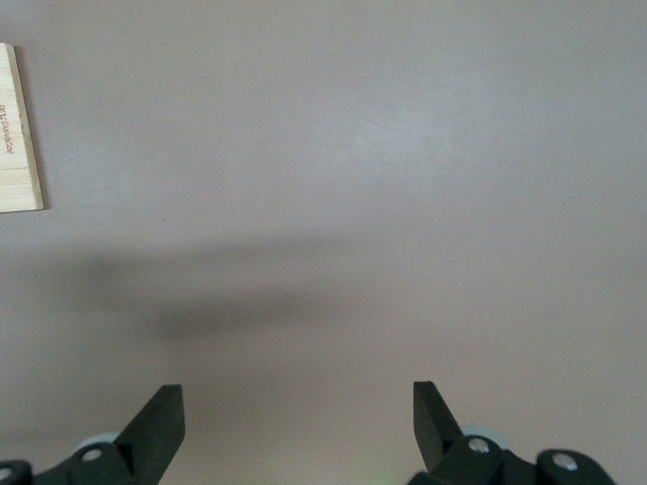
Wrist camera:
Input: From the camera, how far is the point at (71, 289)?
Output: The point at (71, 289) sits about 0.625 metres away.
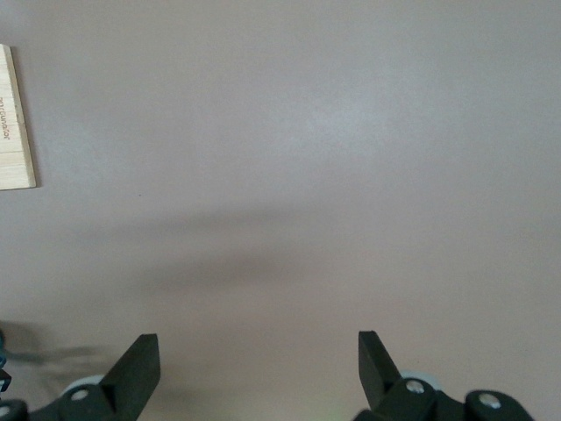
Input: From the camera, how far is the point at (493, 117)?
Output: The point at (493, 117) sits about 0.566 metres away.
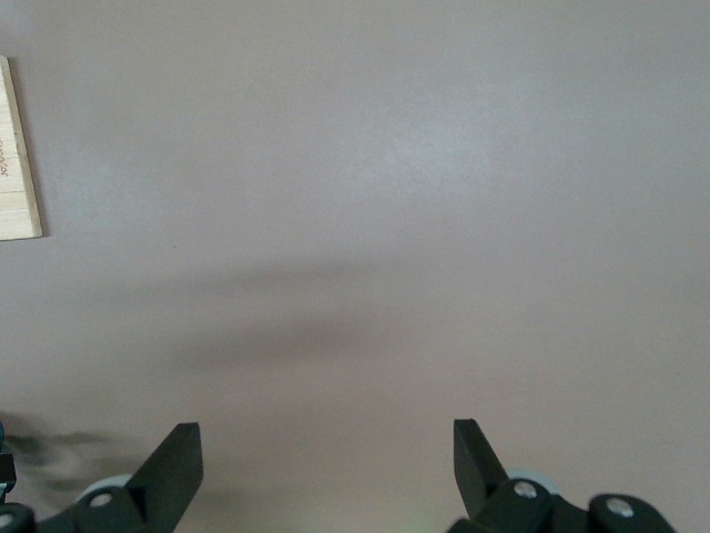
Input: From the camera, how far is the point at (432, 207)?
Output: The point at (432, 207) sits about 0.582 metres away.
